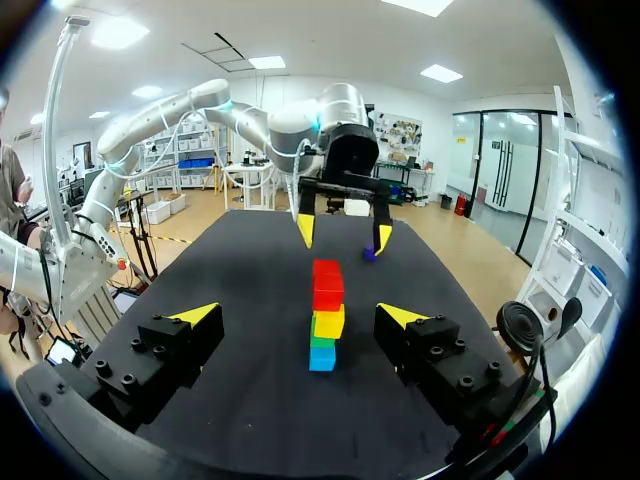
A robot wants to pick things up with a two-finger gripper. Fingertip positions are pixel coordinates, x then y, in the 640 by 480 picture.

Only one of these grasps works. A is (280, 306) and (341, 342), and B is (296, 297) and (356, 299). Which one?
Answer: B

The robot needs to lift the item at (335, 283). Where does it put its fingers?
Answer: [[302, 299], [351, 299]]

